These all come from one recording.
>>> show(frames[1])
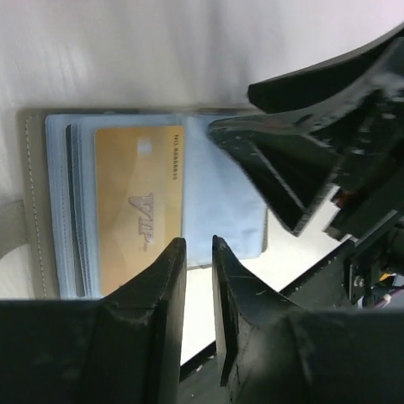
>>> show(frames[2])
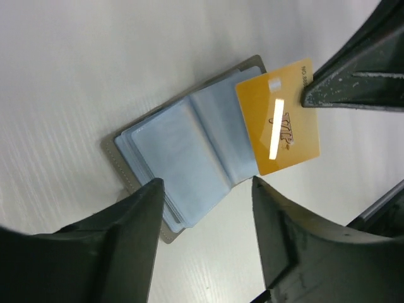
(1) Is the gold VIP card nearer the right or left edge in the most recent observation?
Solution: right
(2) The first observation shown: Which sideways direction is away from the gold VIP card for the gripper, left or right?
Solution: right
